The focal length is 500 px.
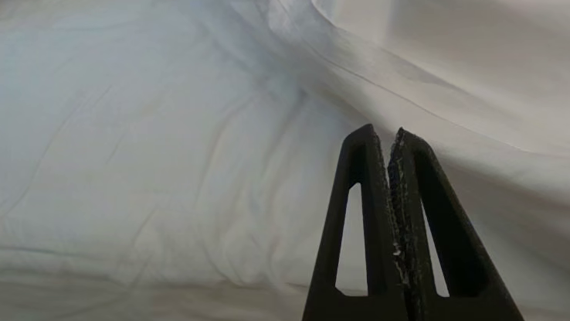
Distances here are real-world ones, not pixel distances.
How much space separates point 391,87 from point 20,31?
0.346 metres

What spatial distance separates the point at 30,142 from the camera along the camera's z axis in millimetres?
337

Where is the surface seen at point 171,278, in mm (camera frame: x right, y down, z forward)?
(-63, 67, 293)

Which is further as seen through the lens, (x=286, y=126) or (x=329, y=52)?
(x=286, y=126)

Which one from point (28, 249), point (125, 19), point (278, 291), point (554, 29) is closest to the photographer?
point (554, 29)

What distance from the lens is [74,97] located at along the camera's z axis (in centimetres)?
35.3

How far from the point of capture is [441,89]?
0.623 feet

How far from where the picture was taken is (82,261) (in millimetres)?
306

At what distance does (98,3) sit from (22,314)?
0.823ft

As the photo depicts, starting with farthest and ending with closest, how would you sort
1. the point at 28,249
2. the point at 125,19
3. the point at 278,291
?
the point at 125,19 > the point at 28,249 > the point at 278,291

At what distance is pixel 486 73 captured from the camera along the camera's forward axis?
0.615 feet

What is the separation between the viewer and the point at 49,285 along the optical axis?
12.92 inches

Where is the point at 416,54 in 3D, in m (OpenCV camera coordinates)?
(0.050, -0.040, 0.187)

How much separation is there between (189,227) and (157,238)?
0.020 metres

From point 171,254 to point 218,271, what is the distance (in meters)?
0.029

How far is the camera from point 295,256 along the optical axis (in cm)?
27.2

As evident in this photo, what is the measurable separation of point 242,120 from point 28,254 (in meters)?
0.148

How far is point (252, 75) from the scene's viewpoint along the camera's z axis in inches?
13.63

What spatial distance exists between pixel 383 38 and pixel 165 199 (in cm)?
16.8

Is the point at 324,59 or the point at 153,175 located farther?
the point at 153,175

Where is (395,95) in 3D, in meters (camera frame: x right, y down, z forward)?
(0.043, -0.025, 0.189)

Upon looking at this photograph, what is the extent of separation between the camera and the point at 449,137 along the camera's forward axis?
0.605ft
